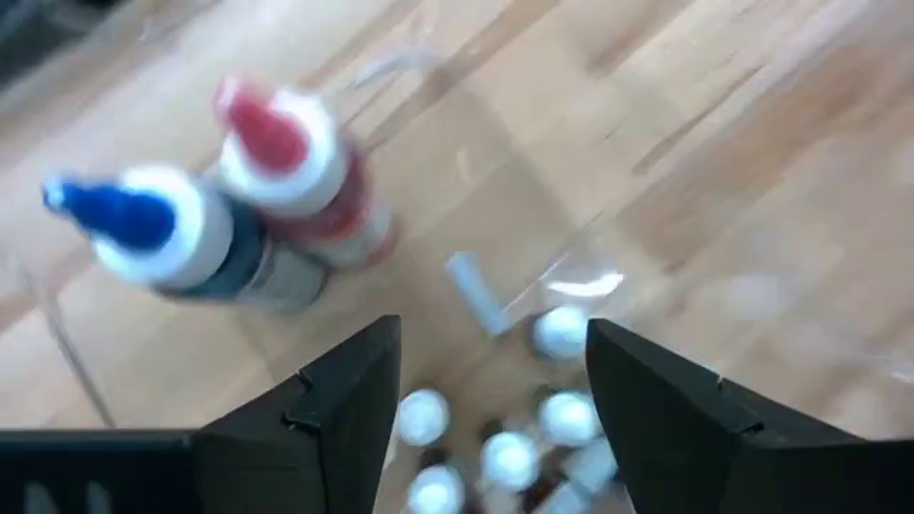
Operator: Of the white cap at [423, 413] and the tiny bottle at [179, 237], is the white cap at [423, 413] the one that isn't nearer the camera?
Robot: yes
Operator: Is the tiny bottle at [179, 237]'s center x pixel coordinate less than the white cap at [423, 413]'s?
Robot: yes
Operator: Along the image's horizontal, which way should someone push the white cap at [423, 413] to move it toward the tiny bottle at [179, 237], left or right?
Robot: left
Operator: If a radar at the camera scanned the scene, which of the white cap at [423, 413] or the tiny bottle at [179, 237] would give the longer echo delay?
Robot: the white cap
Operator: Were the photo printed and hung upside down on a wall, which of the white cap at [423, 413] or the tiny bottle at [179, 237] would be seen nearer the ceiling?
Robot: the white cap
